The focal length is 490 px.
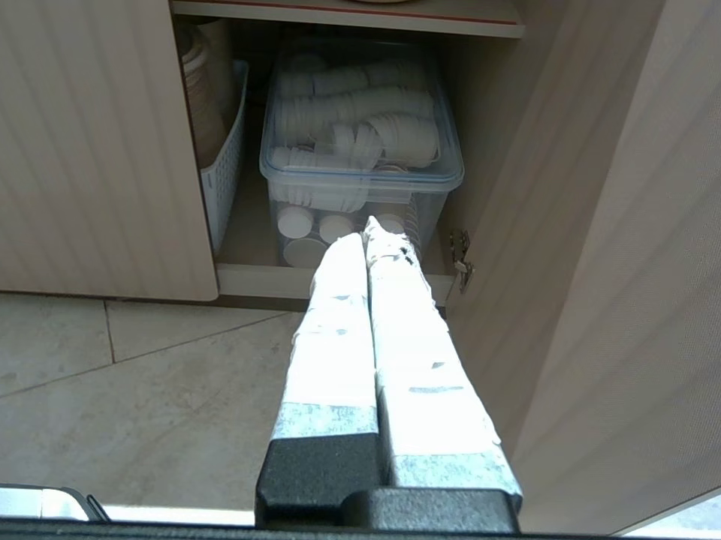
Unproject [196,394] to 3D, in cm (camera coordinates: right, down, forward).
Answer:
(-27.0, 20.5, 77.0)

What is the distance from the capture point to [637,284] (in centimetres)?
41.5

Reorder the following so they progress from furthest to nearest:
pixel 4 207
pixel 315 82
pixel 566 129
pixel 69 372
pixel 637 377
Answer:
pixel 315 82, pixel 69 372, pixel 4 207, pixel 566 129, pixel 637 377

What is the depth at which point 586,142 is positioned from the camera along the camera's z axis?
475 mm

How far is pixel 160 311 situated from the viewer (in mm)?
865

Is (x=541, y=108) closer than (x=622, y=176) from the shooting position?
No

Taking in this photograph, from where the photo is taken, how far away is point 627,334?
0.426 metres

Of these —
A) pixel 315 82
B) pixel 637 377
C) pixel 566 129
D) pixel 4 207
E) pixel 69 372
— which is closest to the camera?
pixel 637 377

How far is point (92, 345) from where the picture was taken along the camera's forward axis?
0.802 m

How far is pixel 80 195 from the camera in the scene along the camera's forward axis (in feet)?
2.101

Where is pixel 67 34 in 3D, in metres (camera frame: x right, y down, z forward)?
(-0.304, -0.246, 0.477)

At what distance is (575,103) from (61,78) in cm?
54.7

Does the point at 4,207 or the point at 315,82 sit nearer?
the point at 4,207

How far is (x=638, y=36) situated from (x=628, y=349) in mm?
259

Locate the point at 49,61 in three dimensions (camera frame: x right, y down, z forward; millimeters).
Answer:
(-338, -227, 497)

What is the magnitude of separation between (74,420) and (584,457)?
2.319ft

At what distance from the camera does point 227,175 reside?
810 mm

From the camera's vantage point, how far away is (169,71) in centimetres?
51.4

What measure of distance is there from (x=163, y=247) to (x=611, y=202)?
598 millimetres

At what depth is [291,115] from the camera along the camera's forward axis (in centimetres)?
80.6

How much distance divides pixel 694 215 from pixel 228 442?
649 millimetres

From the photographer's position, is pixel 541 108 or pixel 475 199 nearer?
pixel 541 108

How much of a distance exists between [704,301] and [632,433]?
0.138 meters
